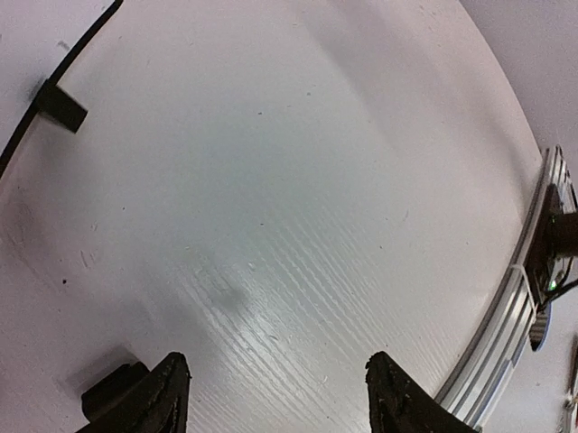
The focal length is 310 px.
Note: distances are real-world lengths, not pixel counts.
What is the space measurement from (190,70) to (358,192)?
5.10 inches

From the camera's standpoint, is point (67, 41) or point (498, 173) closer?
point (67, 41)

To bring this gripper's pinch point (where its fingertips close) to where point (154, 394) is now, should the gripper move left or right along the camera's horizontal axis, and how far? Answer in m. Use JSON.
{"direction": "left", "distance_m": 0.033}

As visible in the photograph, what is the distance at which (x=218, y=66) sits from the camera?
0.168 meters

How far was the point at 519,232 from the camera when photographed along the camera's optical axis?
11.99 inches

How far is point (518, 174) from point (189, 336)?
0.421 meters

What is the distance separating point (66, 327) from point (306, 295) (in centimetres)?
13.0

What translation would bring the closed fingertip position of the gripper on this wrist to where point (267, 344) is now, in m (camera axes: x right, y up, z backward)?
(-0.008, -0.021, -0.063)

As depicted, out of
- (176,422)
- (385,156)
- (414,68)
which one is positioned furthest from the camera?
(414,68)

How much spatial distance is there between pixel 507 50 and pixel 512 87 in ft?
0.210

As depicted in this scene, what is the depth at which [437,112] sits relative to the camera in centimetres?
25.2

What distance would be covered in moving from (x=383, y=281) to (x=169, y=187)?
14.6 cm

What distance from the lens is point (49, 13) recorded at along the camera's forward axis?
87mm

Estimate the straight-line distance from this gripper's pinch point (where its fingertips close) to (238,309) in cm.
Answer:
6.4

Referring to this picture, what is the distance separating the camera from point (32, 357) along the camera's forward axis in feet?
0.345

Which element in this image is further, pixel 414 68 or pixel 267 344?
pixel 414 68

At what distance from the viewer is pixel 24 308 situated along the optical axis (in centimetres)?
10.8

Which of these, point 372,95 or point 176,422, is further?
point 372,95

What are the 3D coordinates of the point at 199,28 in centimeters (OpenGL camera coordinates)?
(-5.2, 11.5, -16.6)

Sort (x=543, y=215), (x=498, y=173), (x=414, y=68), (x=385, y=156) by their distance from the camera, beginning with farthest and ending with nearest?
(x=543, y=215) → (x=498, y=173) → (x=414, y=68) → (x=385, y=156)

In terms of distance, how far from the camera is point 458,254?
0.236 metres

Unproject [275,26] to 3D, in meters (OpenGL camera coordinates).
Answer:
(-0.004, 0.130, -0.190)

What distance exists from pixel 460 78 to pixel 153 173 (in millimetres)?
331

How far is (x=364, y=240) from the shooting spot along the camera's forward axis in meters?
0.193

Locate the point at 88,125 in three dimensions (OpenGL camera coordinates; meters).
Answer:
(-0.100, 0.044, -0.134)

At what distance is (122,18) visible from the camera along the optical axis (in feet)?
0.480

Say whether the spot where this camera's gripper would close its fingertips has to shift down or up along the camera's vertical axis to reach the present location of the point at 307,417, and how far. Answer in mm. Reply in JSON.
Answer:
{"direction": "down", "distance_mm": 75}
